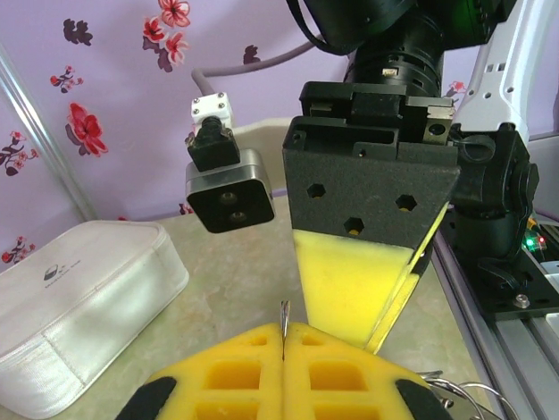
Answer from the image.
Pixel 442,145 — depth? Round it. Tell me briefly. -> 13 cm, roughly.
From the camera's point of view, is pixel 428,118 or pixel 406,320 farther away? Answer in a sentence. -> Pixel 406,320, it's more distant.
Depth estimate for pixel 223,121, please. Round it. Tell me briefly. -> Estimated at 18 cm.
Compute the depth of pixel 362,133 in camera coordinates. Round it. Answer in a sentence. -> Its depth is about 13 cm.
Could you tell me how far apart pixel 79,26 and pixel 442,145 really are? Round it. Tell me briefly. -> About 75 cm.
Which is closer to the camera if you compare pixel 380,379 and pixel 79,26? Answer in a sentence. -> Pretty sure it's pixel 380,379.
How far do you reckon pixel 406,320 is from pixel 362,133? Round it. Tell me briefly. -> 29 cm
